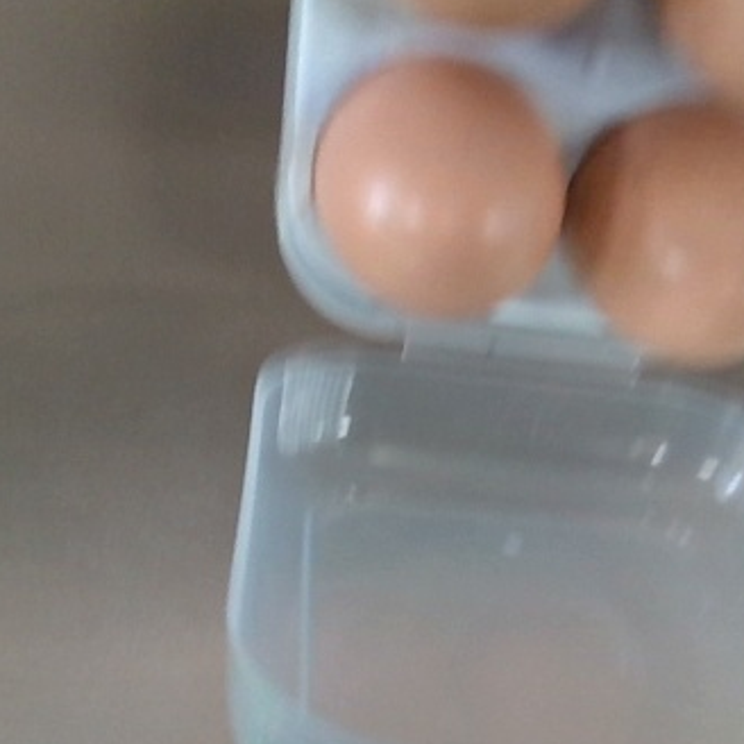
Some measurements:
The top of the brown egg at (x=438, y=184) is 2.0 inches above the table.
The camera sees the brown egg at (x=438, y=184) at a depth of 5.5 inches.
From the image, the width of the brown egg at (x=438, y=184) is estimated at 1.6 inches.
